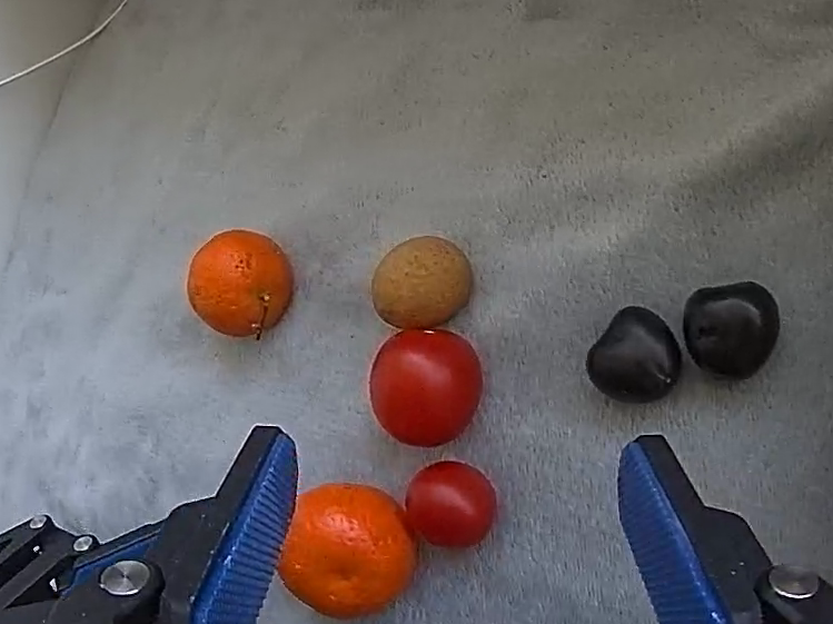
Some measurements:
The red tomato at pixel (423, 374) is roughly 30 millimetres across.
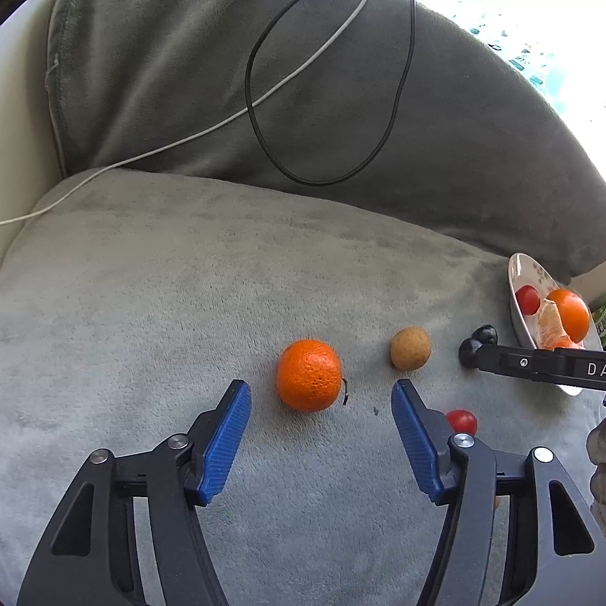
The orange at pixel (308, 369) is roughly 31 millimetres across.
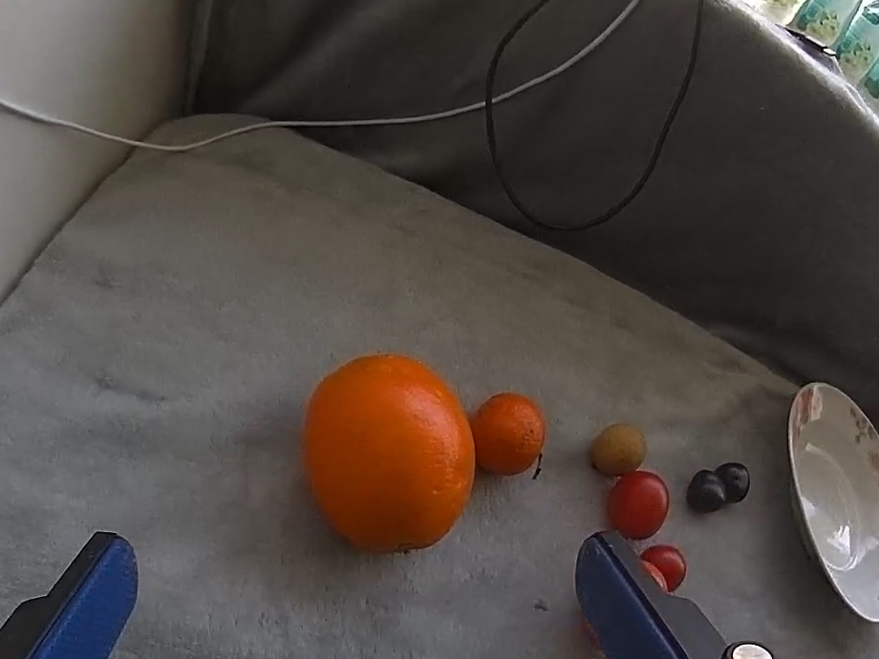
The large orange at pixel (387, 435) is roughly 60 millimetres across.
